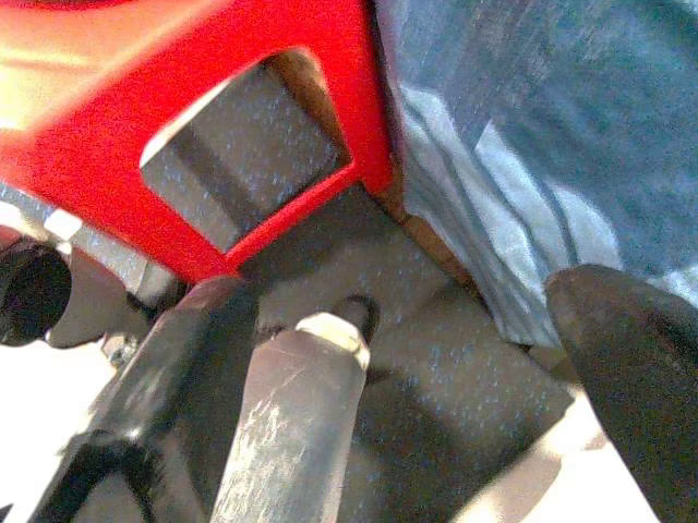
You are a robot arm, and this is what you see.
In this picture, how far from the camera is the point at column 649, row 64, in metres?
About 0.162 m from the camera.
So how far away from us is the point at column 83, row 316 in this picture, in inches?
Close to 16.6 in.
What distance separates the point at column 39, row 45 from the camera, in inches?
The point at column 39, row 45 sits about 10.3 in away.
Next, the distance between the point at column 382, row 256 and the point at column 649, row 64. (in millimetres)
I'd say 483 mm.
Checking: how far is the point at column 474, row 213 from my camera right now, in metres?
It's roughly 0.378 m from the lens.
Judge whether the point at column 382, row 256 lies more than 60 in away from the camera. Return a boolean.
False
